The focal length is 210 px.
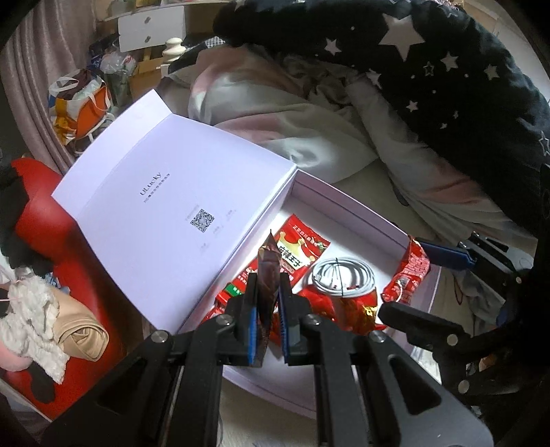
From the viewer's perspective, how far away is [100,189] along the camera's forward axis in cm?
22.2

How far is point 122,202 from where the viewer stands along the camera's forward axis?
0.695ft

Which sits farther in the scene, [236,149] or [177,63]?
[177,63]

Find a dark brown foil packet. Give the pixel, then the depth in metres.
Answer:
[270, 271], 0.099 metres

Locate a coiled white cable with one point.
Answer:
(343, 275)

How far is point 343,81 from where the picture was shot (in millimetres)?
262

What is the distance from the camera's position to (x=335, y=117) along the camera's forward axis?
0.25 m

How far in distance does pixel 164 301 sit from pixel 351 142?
29.5 centimetres

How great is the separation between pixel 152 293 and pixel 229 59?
1.079 feet

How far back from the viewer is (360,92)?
0.803 ft

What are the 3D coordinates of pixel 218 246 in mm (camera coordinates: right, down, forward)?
(-46, 22, 190)

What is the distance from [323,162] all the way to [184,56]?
497 millimetres

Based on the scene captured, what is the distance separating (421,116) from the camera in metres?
0.19

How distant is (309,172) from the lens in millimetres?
239

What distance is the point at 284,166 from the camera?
228 mm

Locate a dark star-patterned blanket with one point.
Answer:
[447, 69]

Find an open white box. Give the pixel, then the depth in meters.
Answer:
(347, 209), 0.238 meters

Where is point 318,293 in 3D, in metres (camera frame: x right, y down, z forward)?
(0.054, 0.078, 0.218)

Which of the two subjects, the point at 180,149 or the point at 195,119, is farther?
the point at 195,119

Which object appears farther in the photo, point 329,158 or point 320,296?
point 329,158

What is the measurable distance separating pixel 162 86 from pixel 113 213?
33.5 centimetres
